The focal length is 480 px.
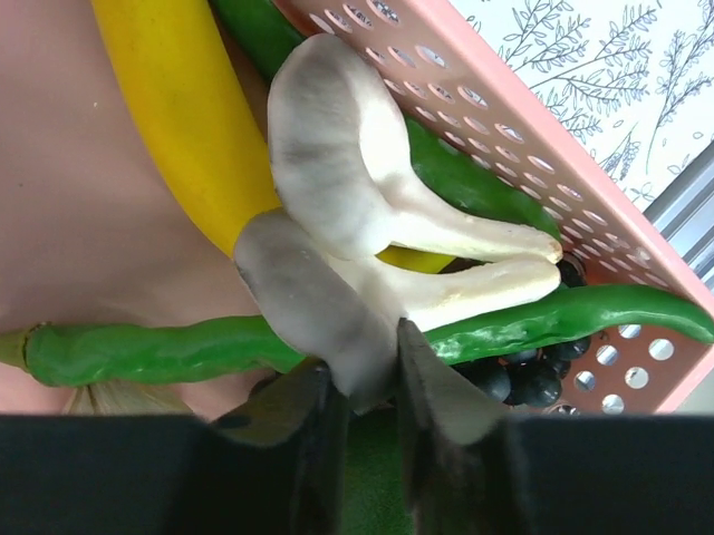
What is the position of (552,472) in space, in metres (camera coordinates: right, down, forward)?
(0.013, 0.013, 0.030)

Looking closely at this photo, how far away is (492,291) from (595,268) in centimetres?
8.3

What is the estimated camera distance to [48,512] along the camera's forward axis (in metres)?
0.031

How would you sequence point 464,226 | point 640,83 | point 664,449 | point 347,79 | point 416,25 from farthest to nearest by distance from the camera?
point 640,83, point 464,226, point 347,79, point 416,25, point 664,449

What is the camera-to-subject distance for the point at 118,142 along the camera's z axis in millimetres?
159

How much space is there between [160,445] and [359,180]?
3.85 inches

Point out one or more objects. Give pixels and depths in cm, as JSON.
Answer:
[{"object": "pink basket", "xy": [590, 190], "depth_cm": 12.4}]

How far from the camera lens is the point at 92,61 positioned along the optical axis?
148 mm

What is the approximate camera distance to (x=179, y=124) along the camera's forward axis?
0.428ft

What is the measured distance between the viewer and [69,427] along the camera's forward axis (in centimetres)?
3.4

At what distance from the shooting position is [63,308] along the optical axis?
17.5 centimetres

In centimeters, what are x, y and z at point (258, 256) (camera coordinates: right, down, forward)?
(-2.4, -0.3, 11.8)

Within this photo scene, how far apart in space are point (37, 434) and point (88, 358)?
0.138 m

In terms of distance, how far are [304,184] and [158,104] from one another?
4.6cm

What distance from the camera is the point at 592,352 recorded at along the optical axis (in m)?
0.204

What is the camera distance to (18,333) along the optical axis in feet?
0.563

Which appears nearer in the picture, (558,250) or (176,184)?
(176,184)

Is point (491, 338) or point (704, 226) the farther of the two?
point (704, 226)
